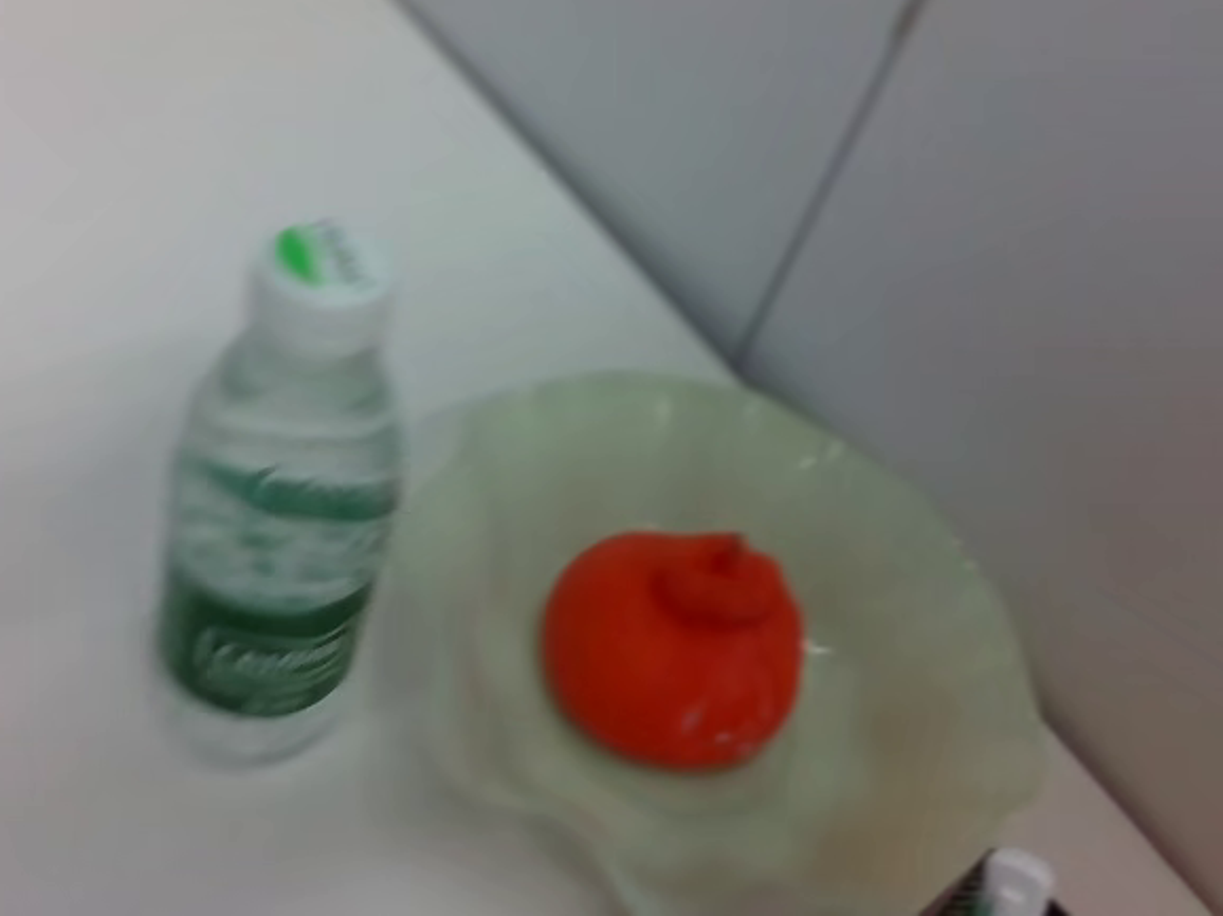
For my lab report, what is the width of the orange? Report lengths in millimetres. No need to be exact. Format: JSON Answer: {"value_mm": 87}
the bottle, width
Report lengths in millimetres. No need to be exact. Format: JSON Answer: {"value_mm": 57}
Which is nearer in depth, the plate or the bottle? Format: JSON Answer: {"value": "bottle"}
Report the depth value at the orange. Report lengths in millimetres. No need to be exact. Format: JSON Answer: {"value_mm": 404}
